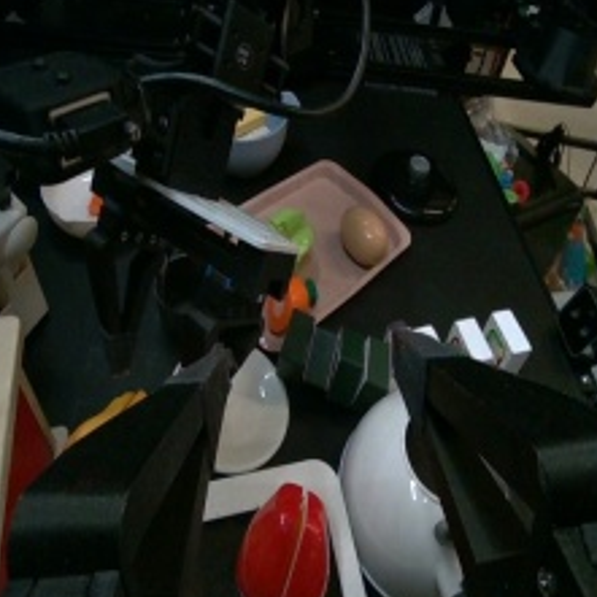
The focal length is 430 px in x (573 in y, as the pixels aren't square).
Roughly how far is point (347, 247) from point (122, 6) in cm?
50.5

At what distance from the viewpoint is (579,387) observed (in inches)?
14.11

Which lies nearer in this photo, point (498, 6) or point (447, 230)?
point (447, 230)

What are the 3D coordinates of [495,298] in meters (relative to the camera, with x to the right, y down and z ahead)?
(0.189, 0.000, 0.403)

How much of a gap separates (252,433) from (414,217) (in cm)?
24.6

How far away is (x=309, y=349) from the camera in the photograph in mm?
309

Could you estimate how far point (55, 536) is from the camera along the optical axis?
6.9 cm

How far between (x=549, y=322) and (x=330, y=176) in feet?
0.800

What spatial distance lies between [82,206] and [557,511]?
0.431 metres

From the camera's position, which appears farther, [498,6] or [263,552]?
[498,6]

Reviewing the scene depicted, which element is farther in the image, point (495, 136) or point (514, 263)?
point (495, 136)

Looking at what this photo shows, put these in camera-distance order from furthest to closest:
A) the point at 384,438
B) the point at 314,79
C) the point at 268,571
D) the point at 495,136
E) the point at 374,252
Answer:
1. the point at 495,136
2. the point at 314,79
3. the point at 374,252
4. the point at 384,438
5. the point at 268,571

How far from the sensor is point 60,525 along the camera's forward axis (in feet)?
0.229

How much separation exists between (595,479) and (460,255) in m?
0.380

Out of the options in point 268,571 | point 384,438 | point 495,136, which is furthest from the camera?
point 495,136

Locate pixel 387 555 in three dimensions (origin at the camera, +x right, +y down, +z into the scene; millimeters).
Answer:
(51, 110, 242)

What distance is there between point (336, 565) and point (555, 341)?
26.4 centimetres

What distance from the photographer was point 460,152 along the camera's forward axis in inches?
20.59

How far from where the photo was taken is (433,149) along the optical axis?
52.1 cm

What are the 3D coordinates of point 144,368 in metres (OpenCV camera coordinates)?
(-0.120, 0.041, 0.332)

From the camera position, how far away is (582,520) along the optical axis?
7.1 cm

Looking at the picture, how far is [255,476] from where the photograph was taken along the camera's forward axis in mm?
286

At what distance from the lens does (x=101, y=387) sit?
320 mm
